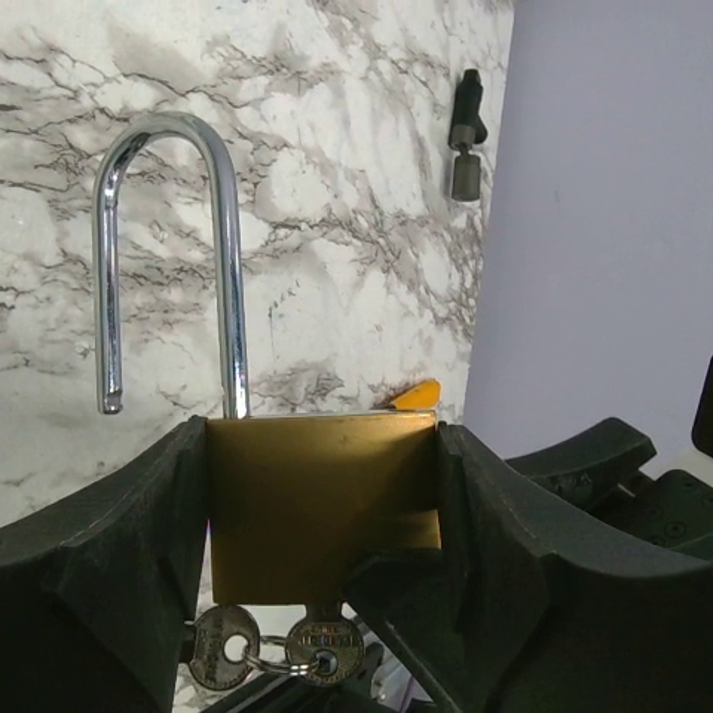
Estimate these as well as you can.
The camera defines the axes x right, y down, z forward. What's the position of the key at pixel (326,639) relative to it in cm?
(-0.6, 6.6, 13.9)
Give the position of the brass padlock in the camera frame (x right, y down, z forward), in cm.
(-1.0, 3.1, 13.9)
